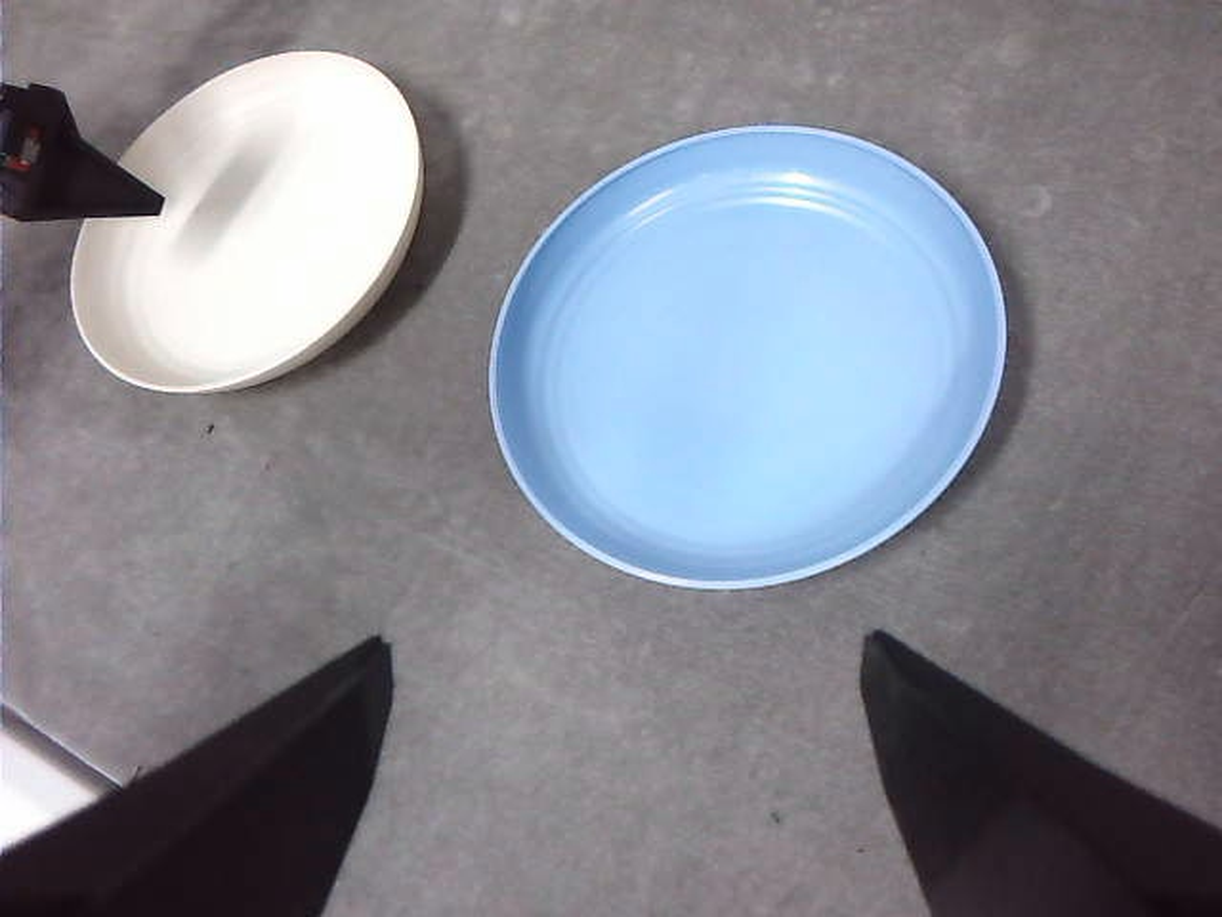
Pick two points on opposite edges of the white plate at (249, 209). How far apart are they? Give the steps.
Actual span ≈ 19.6 cm
Edge pixels: (108, 369), (393, 84)
Span in the image = √((393 − 108)² + (369 − 84)²) = 403 px
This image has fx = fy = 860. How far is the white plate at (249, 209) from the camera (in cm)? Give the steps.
Distance from the camera = focal length × actual span / span in the image = 860 × 19.6 / 403 = 41.8 cm
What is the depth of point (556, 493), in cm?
34.4
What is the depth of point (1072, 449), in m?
0.313
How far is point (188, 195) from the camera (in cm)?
47.0
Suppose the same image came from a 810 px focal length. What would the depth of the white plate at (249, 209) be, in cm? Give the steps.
Distance from the camera = focal length × actual span / span in the image = 810 × 19.6 / 403 = 39.4 cm
